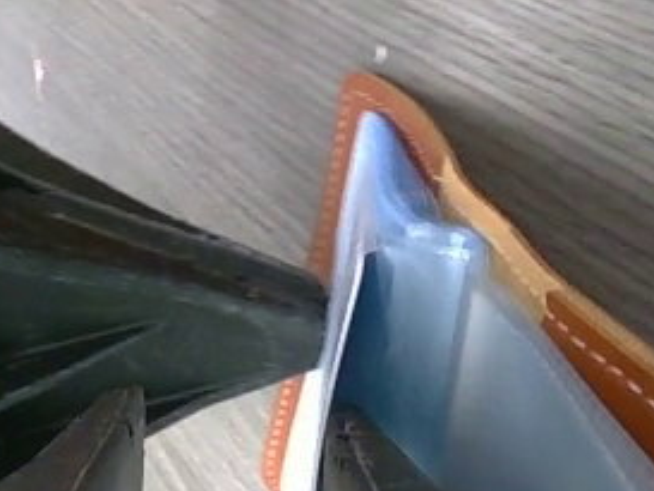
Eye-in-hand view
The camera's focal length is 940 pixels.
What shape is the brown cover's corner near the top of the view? It is rounded.
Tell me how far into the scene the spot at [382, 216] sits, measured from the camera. 6 inches
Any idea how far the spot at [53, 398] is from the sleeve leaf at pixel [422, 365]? 3 inches
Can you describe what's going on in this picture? A brown item with pale stitching lies open on a grey, wood-grained surface, with clear bluish plastic sleeves standing up inside it. A dark, tapered gripper finger reaches in from the left and touches the edge of the plastic. The view is close up and a little blurry.
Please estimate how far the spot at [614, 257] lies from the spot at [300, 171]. 3 inches
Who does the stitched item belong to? The photo can't tell.
